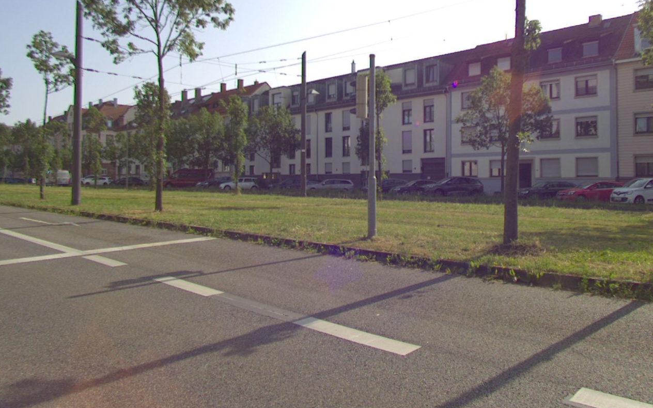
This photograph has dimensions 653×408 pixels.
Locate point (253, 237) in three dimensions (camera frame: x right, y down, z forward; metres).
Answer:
(-1.50, 0.67, 11.09)

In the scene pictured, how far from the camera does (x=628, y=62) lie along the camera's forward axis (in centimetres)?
3439

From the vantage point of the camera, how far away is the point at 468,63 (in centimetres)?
4514

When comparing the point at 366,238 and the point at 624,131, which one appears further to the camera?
the point at 624,131

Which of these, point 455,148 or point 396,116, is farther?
point 396,116

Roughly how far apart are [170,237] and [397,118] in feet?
134

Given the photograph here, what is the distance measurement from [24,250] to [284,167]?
5435cm

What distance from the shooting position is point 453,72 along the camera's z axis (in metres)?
48.1

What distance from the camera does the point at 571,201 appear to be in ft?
89.1

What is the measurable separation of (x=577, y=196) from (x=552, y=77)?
17.0 metres

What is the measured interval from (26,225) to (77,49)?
9.30 m

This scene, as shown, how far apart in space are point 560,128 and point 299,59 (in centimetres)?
2618

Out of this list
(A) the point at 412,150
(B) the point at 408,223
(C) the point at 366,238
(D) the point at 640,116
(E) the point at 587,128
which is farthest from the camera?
(A) the point at 412,150

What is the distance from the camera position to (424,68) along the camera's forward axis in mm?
48660

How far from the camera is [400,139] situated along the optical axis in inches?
1988

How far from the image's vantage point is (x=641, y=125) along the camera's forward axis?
3462cm

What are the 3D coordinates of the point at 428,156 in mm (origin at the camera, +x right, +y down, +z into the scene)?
(9685, -4366, 48081)

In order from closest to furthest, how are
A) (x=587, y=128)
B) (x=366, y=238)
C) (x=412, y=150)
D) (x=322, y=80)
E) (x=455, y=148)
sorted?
(x=366, y=238)
(x=587, y=128)
(x=455, y=148)
(x=412, y=150)
(x=322, y=80)

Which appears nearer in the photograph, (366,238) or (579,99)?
(366,238)

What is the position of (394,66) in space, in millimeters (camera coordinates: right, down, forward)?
(7927, -15320, 57639)

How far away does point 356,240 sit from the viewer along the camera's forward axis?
963 cm

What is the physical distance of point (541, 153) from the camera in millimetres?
39709

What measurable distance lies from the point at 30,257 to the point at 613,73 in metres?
37.8
